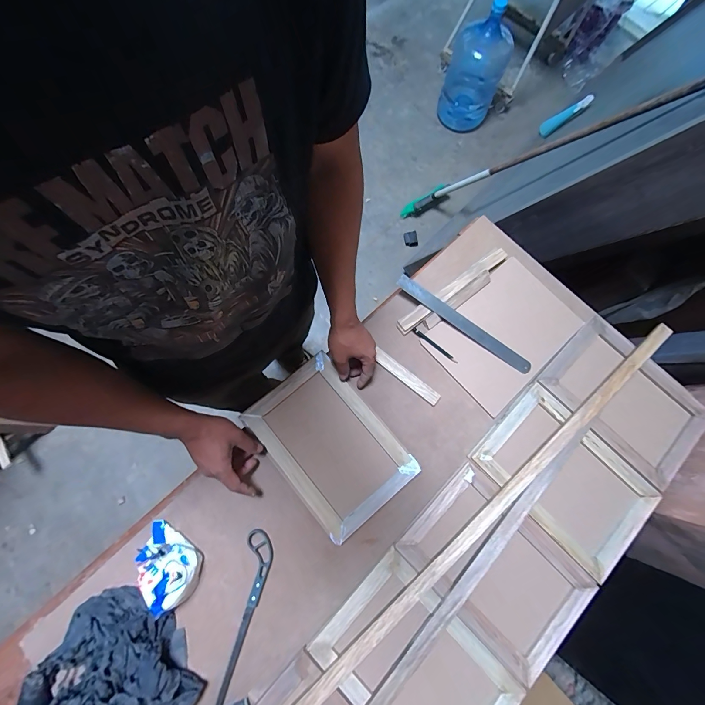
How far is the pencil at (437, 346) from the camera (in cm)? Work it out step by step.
Edges: (413, 329), (456, 362)
Real size parallel to the image plane ≈ 11.1 cm
Size in pixels = √((456 − 413)² + (362 − 329)²) = 54 px
Focal length ≈ 330 px
Distance from the camera = focal length × real size ÷ size in pixels = 330 × 11.1 ÷ 54 = 67.8 cm
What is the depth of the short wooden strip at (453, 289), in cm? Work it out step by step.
Edges: (402, 333), (507, 254)
Real size parallel to the image plane ≈ 28.2 cm
Size in pixels = √((507 − 402)² + (333 − 254)²) = 131 px
Distance from the camera = focal length × real size ÷ size in pixels = 330 × 28.2 ÷ 131 = 71.0 cm
